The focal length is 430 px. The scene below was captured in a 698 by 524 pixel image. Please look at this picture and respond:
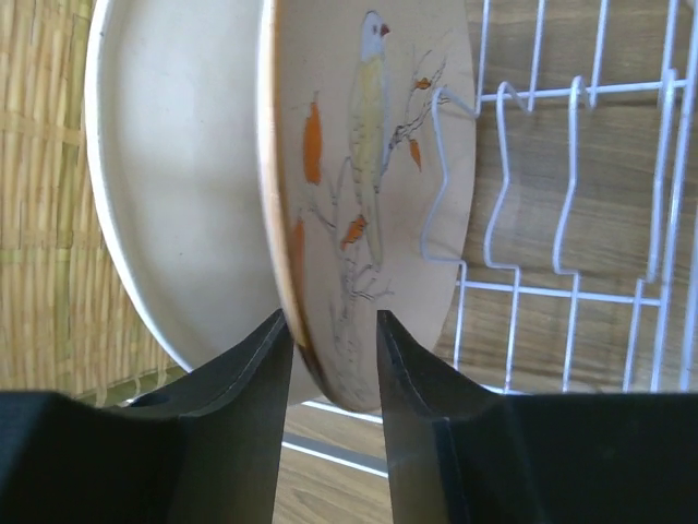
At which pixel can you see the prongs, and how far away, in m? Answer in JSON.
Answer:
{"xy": [567, 197], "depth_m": 0.254}

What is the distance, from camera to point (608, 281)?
0.810 ft

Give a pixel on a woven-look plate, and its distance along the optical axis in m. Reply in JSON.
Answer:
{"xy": [38, 218], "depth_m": 0.144}

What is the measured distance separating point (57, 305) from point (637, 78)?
0.998ft

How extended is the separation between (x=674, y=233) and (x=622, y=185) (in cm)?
3.8

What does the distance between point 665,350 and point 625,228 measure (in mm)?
72

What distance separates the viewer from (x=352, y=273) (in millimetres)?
154

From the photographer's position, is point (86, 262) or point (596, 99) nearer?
point (86, 262)

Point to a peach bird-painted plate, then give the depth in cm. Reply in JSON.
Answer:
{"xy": [371, 186], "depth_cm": 15.9}

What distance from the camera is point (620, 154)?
0.242 m

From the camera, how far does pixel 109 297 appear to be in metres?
0.174

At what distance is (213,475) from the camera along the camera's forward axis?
0.067 metres

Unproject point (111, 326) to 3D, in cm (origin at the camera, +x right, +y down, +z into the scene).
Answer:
(-10.0, 2.5, 17.7)

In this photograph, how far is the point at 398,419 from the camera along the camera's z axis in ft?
0.280

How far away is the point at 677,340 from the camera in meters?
0.235

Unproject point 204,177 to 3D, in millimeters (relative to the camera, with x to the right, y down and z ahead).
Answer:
(-42, -26, 122)

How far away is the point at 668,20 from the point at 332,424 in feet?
1.083

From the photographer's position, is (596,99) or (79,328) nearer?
(79,328)

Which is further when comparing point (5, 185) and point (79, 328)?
point (79, 328)

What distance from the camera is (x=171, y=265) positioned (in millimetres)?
124

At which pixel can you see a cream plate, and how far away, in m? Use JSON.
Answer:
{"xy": [176, 209], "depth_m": 0.120}
